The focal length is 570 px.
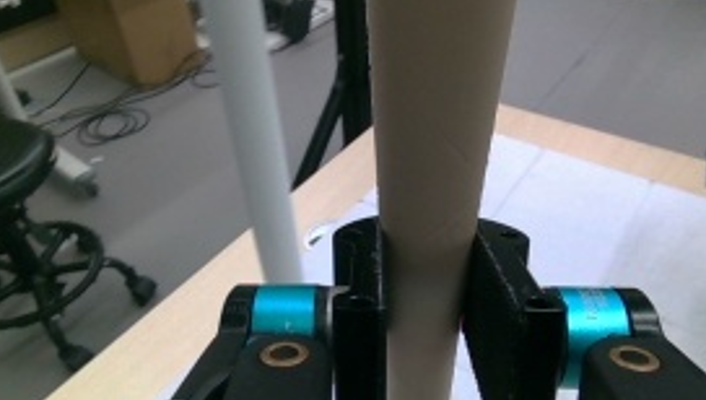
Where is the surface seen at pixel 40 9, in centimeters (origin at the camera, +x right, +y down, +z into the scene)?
(-127.2, -77.3, 238.4)

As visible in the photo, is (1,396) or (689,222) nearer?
(689,222)

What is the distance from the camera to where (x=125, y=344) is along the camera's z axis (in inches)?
18.82

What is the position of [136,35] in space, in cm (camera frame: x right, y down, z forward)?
(-77.8, -58.9, 209.3)

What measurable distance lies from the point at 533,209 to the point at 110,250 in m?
1.255

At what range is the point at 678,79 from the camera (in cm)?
212.5

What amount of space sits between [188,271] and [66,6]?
1.415 metres

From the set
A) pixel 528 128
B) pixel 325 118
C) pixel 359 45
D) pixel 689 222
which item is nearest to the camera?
pixel 689 222

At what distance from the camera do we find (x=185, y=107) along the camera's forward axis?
2.088m

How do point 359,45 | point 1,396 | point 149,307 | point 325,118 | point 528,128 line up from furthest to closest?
point 325,118
point 359,45
point 149,307
point 1,396
point 528,128

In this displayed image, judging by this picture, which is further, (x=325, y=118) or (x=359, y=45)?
(x=325, y=118)

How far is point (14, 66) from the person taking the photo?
93.38 inches

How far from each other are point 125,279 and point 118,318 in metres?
0.093

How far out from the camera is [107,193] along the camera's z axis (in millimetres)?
1709

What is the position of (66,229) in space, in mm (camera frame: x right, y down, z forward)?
(-688, 74, 1370)

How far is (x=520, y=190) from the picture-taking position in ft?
1.993

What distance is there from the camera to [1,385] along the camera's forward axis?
1200mm

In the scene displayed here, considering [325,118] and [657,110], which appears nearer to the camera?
[325,118]

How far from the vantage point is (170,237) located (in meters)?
1.542

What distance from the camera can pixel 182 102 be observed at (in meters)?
2.122

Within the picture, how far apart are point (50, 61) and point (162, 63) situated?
0.584m

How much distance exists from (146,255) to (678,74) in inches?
79.64

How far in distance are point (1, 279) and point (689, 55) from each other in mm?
2513
